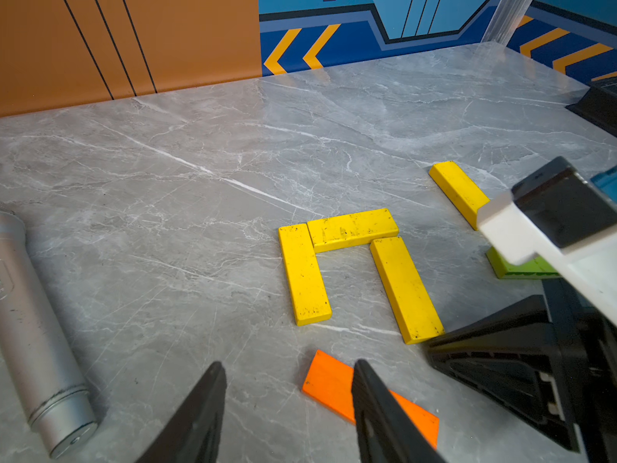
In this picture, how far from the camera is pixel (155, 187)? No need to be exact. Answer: About 0.30 m.
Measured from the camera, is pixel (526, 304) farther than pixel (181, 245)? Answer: nope
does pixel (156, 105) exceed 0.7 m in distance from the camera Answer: nope
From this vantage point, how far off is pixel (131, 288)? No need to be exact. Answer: Maybe 0.23 m.
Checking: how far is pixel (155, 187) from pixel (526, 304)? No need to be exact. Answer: Just about 0.36 m.
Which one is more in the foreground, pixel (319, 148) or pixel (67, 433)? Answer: Looks like pixel (67, 433).
